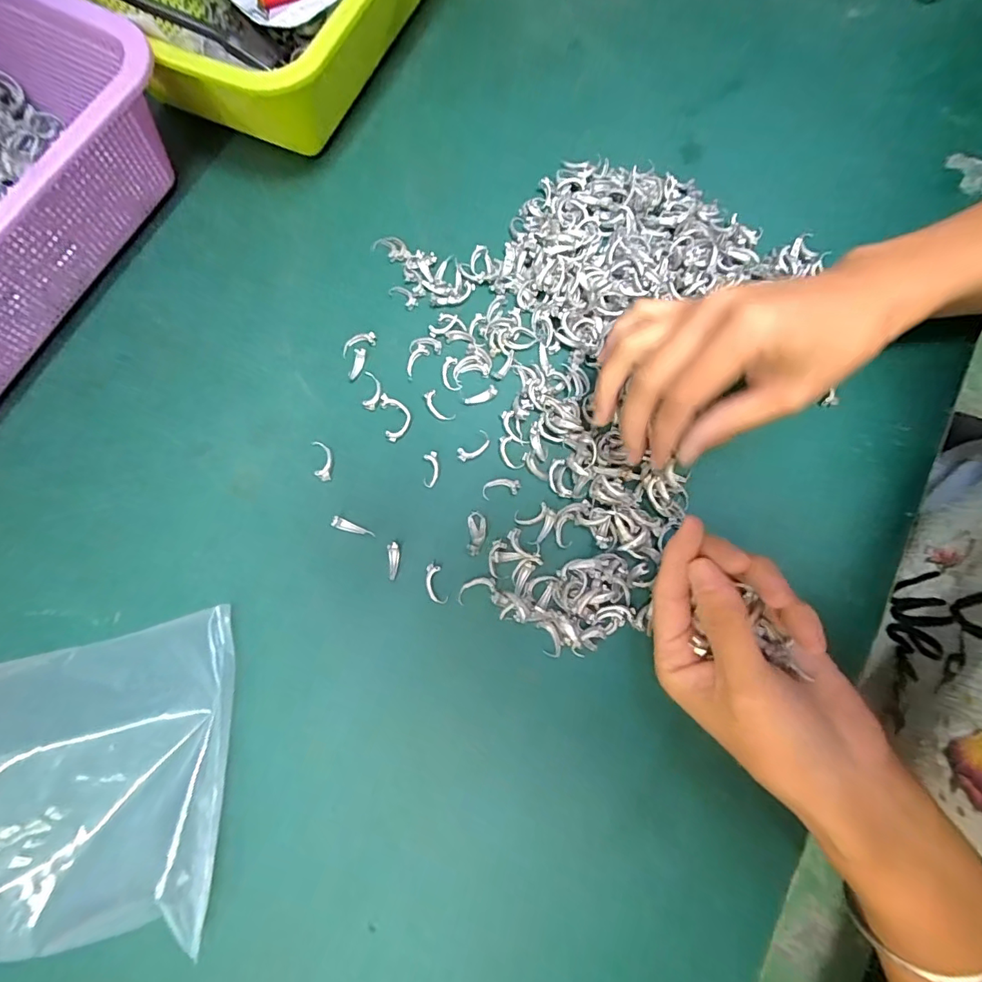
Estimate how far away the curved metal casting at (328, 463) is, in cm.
28.8
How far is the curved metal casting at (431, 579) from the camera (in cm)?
26.9
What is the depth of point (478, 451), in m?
0.28
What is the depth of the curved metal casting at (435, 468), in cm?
28.5
